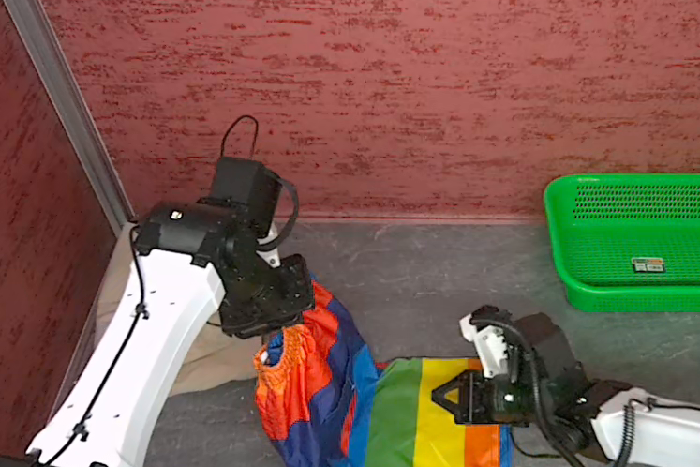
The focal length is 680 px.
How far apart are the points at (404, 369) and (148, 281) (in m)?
0.549
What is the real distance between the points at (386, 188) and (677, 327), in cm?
54.9
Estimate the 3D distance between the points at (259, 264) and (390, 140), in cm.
53.8
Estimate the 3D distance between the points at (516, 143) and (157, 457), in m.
0.739
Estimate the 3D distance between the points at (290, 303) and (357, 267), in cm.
46.3
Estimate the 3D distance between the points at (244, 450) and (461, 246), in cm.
51.4
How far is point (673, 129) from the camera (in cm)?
111.8
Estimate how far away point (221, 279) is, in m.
0.556
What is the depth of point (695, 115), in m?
1.102
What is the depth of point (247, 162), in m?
0.635
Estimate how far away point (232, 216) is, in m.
0.562
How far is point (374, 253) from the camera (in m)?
1.198
